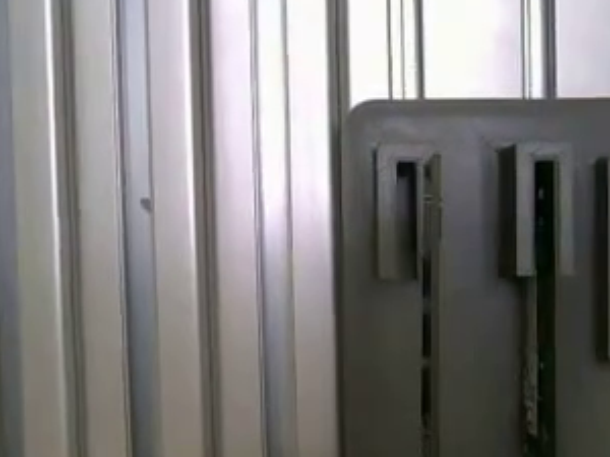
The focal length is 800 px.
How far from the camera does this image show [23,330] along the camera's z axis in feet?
0.792

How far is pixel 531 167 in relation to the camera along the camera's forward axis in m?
0.207

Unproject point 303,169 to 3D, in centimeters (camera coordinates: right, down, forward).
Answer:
(0.0, -1.7, 23.8)

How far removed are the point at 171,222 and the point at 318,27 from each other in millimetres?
72

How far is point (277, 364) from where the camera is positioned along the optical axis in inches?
9.50

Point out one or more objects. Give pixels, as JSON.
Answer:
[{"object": "ram", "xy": [432, 332]}]

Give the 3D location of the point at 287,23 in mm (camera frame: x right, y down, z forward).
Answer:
(-5, -60, 240)

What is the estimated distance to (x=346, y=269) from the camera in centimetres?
23.3

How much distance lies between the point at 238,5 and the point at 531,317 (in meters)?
0.124

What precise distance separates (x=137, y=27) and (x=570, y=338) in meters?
0.157

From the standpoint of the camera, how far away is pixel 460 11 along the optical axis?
0.775ft

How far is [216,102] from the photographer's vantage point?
241 millimetres

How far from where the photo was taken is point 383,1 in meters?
0.238

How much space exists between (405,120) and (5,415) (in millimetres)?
147

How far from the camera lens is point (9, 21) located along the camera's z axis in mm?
242
